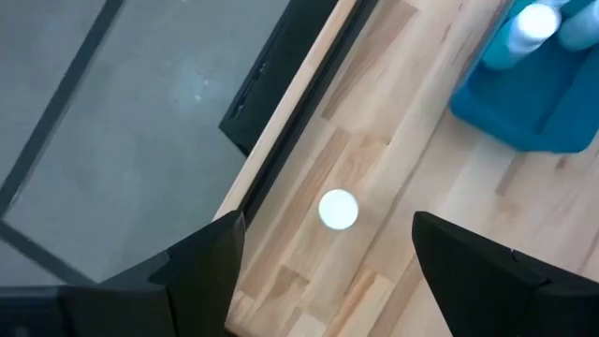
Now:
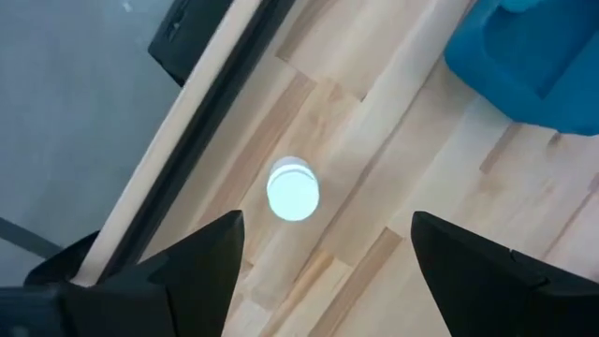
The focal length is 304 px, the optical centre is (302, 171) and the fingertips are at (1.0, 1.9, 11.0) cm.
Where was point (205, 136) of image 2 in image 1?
[273, 174]
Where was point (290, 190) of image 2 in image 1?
[337, 208]
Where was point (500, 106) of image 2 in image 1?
[504, 138]
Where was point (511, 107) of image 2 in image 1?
[513, 139]
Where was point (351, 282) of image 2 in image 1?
[394, 298]
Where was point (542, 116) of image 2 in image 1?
[541, 143]
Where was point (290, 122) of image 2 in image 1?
[334, 164]
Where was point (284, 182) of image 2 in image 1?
[331, 200]
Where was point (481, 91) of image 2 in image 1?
[485, 129]
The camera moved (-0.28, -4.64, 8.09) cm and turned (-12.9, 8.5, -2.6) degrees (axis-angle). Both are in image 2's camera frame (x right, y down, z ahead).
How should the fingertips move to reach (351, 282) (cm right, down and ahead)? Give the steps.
In image 1: (394, 298)
Lens distortion: small
Corrected for the turn = (394, 298) rotated by (12.9, -8.5, 2.6) degrees = (338, 223)
Disparity in y = 223 − 282 = -59 px
Pixels from centre = 223 − 171 = 52 px
Depth = (focal length × move down − pixels from centre × move ahead) ÷ disparity = (304 × (-4.64) − 52 × 8.09) ÷ (-59) = (-1410.56 − 420.68) ÷ (-59) = -1831.24 ÷ (-59) = 31.0 cm
Right of the camera = (x − centre x) × depth ÷ focal length = (351 − 302) × 31.0 ÷ 304 = 5.0 cm
Down from the camera = (y − centre y) × depth ÷ focal length = (282 − 171) × 31.0 ÷ 304 = 11.3 cm
From the fingertips = (right, down, depth) − fingertips = (5.0, 11.3, 31.0) − (1.0, 1.9, 11.0) = (4.0, 9.4, 20.0) cm
Between the fingers? no
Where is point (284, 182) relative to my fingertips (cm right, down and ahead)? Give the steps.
In image 1: (331, 200)
Lens distortion: small
Corrected for the turn = (331, 200) rotated by (12.9, -8.5, 2.6) degrees = (286, 131)
Disparity in y = 131 − 182 = -51 px
Pixels from centre = 131 − 171 = -40 px
Depth = (focal length × move down − pixels from centre × move ahead) ÷ disparity = (304 × (-4.64) − (-40) × 8.09) ÷ (-51) = (-1410.56 − (-323.6)) ÷ (-51) = -1086.96 ÷ (-51) = 21.3 cm
Right of the camera = (x − centre x) × depth ÷ focal length = (284 − 302) × 21.3 ÷ 304 = -1.3 cm
Down from the camera = (y − centre y) × depth ÷ focal length = (182 − 171) × 21.3 ÷ 304 = 0.8 cm
From the fingertips = (right, down, depth) − fingertips = (-1.3, 0.8, 21.3) − (1.0, 1.9, 11.0) = (-2.3, -1.1, 10.3) cm
Between the fingers? no
